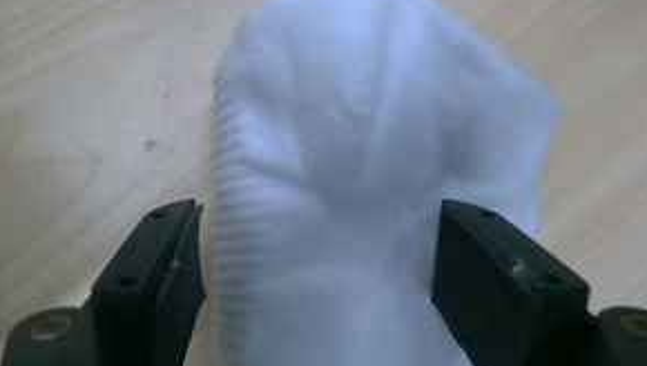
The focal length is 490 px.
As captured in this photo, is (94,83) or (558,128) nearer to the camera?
(94,83)

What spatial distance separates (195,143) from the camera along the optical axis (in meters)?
0.132

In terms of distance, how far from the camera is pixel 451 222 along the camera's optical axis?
0.312ft

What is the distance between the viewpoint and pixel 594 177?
0.168 meters

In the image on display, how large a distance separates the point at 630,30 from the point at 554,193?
0.205 feet

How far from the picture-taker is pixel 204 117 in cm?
13.3

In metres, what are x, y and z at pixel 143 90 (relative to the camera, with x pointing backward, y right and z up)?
(-0.129, -0.049, 0.025)

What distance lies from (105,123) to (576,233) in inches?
5.86

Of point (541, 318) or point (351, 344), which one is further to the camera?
point (351, 344)

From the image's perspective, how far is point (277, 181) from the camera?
0.099 metres

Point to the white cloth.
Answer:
[369, 206]

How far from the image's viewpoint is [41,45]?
12.2 cm

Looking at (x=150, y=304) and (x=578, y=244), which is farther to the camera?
(x=578, y=244)

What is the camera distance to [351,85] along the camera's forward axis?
10.0 cm

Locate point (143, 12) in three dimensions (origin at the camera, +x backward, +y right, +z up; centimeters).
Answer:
(-13.1, -4.9, 4.7)

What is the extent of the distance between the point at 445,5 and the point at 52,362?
5.69 inches

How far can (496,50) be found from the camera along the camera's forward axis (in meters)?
0.144

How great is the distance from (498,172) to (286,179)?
6.8 centimetres
